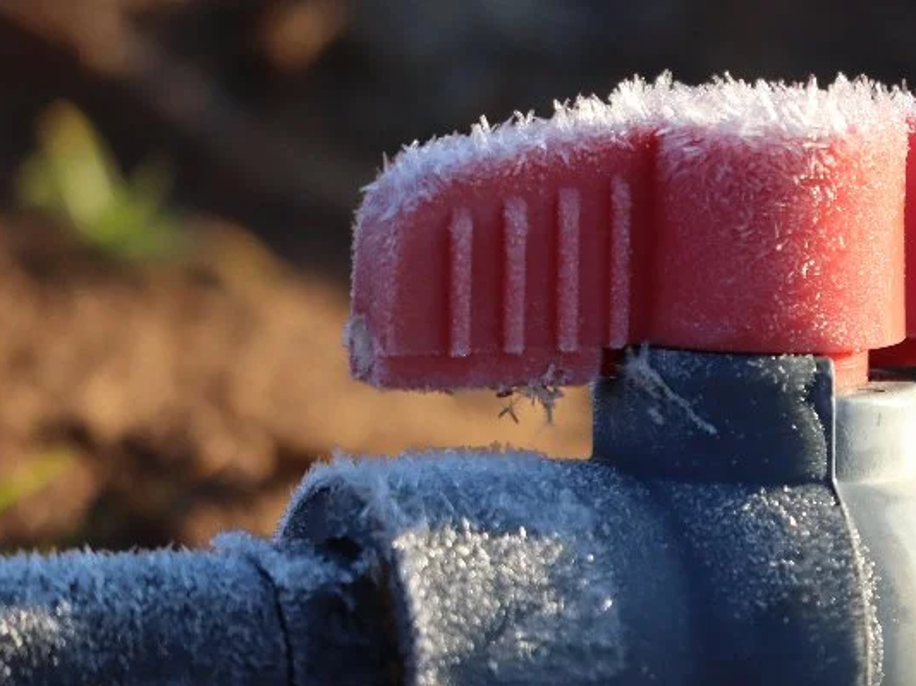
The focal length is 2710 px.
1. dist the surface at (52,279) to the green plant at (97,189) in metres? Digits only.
0.023
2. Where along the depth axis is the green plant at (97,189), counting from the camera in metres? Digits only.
0.462
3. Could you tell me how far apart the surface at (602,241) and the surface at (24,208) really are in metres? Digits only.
0.339
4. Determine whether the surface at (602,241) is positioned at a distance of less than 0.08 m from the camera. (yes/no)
no
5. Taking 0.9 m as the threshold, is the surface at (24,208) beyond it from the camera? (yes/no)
no
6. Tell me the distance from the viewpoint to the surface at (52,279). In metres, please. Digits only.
0.445
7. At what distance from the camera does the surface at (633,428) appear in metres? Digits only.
0.146
